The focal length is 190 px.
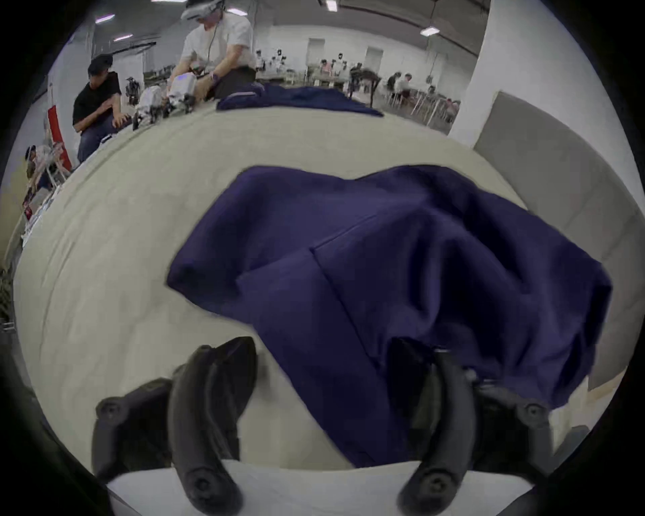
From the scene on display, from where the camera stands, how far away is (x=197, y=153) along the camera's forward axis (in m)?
0.242

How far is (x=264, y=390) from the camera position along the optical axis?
9.6 cm

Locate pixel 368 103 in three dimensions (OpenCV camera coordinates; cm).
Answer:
(64.3, -217.6, 205.4)

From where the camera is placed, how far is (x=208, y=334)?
0.108 meters

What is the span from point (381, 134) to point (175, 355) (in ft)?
1.704

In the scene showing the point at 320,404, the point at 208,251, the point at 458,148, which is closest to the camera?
the point at 320,404

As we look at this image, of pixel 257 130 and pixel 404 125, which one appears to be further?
pixel 404 125

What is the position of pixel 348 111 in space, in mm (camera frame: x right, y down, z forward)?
(83, -477, 497)

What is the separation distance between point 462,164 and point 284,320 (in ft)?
1.930

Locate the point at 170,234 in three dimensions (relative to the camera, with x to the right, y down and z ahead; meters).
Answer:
(-0.149, -0.024, 0.148)

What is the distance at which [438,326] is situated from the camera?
0.392ft

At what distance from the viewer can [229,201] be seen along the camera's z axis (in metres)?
0.139

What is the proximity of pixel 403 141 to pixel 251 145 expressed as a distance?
0.350m

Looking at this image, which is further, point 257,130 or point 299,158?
point 257,130

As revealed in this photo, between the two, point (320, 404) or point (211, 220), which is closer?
point (320, 404)

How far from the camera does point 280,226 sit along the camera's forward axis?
0.475 ft

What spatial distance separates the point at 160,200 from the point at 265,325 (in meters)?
0.209

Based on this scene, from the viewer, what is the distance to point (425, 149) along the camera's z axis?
0.381 metres

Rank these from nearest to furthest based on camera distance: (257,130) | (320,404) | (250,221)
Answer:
(320,404) < (250,221) < (257,130)

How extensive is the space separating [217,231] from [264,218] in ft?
0.127

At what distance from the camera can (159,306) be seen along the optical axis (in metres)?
0.110

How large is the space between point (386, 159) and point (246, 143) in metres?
0.238

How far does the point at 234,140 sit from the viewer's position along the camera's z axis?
27.3 centimetres
